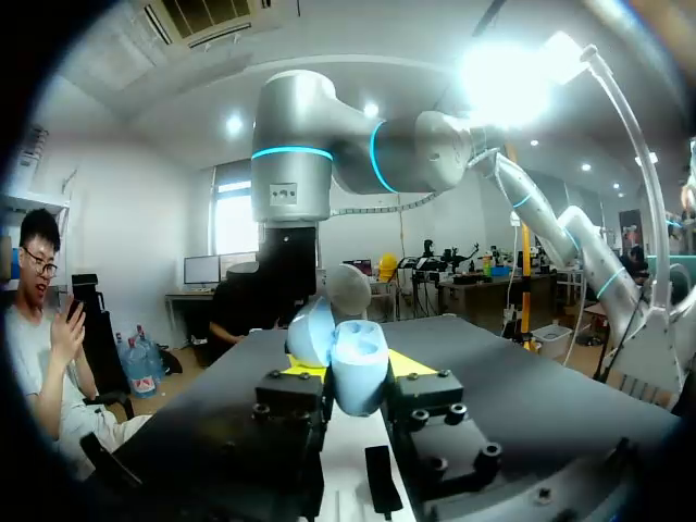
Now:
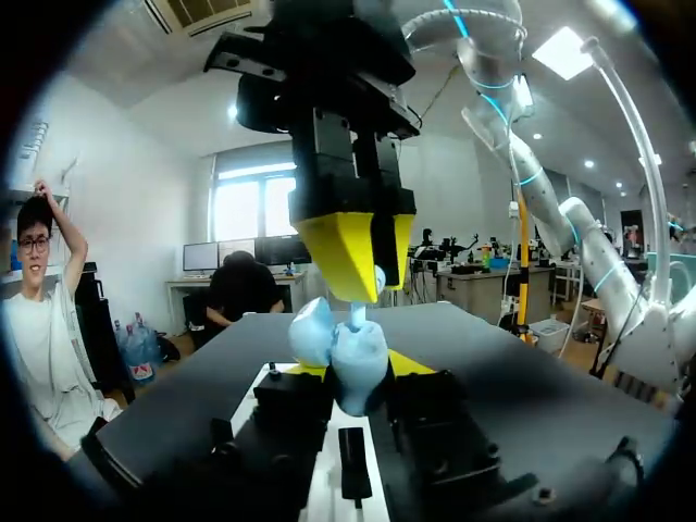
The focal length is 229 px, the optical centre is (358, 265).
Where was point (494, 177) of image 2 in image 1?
[492, 185]
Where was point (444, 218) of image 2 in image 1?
[444, 227]
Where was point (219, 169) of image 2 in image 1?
[218, 181]
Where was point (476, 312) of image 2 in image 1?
[480, 322]
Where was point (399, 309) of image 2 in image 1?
[402, 322]
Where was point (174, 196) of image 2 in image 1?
[174, 208]
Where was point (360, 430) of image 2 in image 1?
[385, 449]
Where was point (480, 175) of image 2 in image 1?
[478, 184]
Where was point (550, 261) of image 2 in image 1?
[551, 267]
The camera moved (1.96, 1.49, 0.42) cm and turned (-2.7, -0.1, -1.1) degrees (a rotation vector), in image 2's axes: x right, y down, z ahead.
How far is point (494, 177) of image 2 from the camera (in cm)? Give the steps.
Match in image 1: (492, 185)
Lens distortion: too large to triangulate
Depth by eye ≈ 280.2 cm
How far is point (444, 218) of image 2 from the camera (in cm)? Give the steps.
Match in image 1: (444, 227)
Lens distortion: small
Without the rotation = (444, 227) rotated by (2.7, 0.1, 1.1) degrees = (446, 217)
Parallax in x = 446 - 444 = 2 px, too small to triangulate
Depth by eye ≈ 280.9 cm
